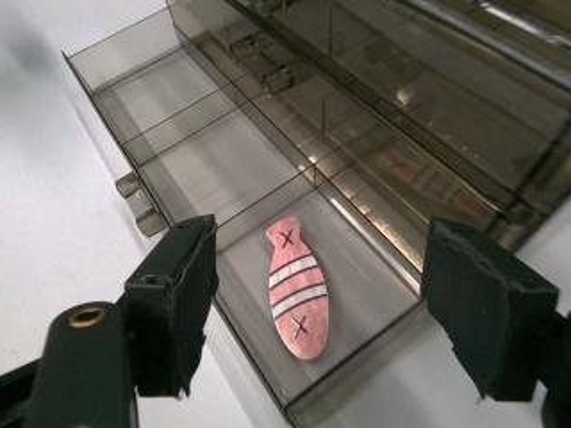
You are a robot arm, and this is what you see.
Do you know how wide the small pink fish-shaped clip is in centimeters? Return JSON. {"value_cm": 2.2}
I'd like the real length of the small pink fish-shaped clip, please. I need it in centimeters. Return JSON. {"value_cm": 5.8}
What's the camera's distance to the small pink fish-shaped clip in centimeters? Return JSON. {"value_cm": 15.5}
